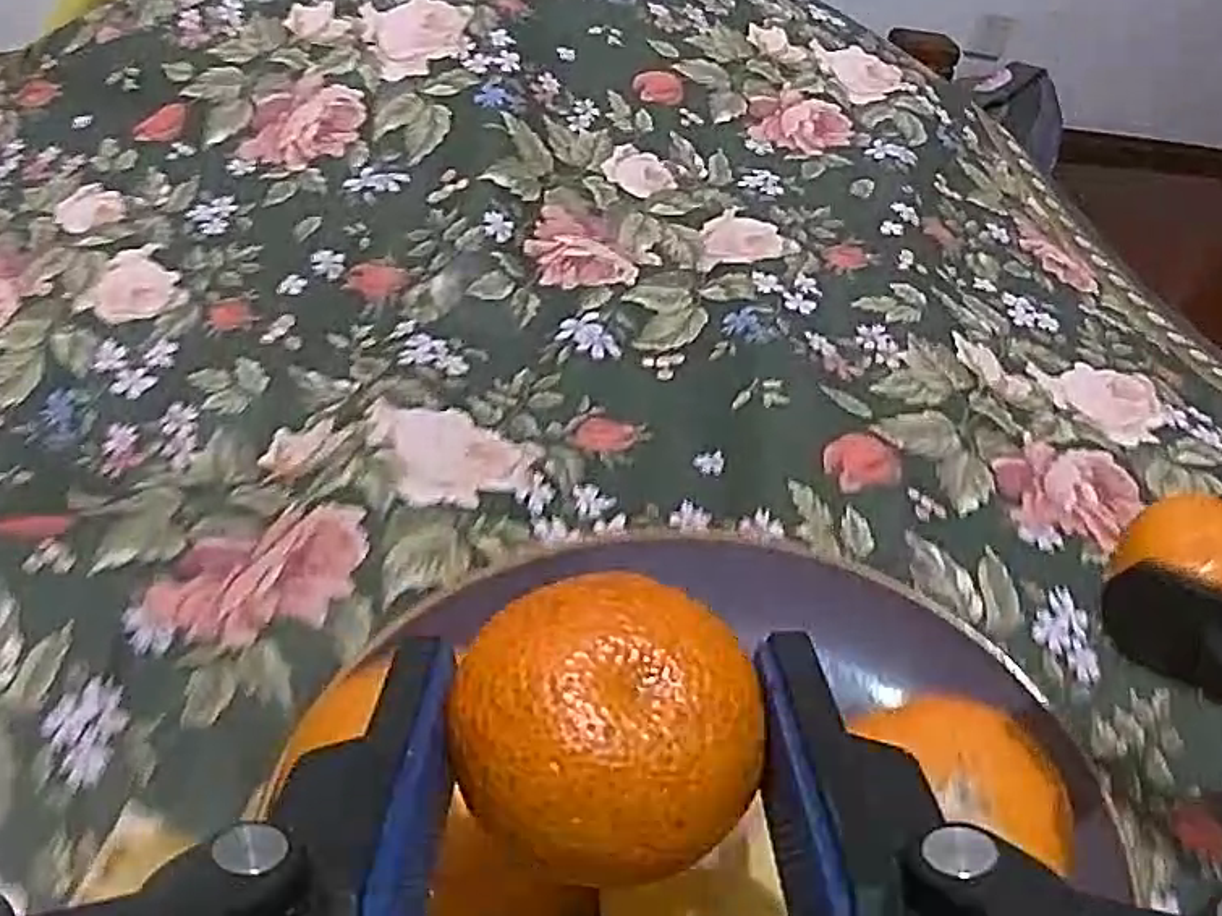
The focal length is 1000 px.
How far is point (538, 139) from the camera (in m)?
0.445
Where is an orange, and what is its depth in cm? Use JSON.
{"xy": [604, 714], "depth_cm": 9.7}
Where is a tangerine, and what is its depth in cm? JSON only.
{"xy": [1206, 539], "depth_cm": 15.0}
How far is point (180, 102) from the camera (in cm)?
44.9
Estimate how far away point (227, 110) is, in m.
0.446
